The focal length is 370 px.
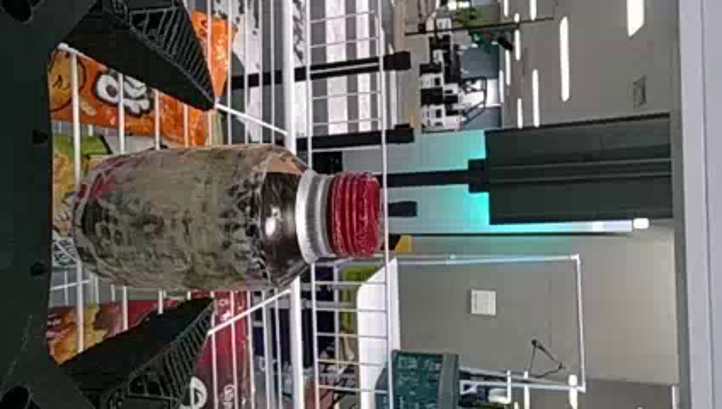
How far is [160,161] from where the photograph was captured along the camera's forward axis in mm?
152

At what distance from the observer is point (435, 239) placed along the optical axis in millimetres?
2031

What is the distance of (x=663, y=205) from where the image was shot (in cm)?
116.3

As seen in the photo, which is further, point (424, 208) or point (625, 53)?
point (625, 53)

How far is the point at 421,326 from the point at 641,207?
1.219m

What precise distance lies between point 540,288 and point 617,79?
10.405 feet

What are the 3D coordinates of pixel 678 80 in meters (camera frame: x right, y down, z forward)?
(0.257, -0.099, 0.296)

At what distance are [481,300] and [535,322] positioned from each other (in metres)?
0.274

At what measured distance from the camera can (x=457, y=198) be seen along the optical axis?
2.029m

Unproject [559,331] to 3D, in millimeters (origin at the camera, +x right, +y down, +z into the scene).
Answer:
(965, 626, 1782)

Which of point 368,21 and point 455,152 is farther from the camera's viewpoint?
point 368,21

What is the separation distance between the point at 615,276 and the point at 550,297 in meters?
0.308

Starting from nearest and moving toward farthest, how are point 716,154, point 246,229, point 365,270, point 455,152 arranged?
point 246,229, point 716,154, point 365,270, point 455,152

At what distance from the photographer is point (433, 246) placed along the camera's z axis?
79.94 inches

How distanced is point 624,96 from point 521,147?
332.9cm

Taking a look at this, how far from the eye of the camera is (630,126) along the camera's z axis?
1.171 metres

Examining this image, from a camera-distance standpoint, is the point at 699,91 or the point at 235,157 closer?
the point at 235,157

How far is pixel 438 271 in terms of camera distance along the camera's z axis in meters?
2.011

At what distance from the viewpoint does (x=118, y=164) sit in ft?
0.509

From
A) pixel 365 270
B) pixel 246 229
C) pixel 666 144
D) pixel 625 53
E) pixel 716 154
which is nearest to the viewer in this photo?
pixel 246 229

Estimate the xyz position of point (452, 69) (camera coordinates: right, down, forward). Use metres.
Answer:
(2.202, -3.247, 8.913)

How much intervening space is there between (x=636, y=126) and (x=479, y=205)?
89.8 cm

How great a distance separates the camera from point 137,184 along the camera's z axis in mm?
145
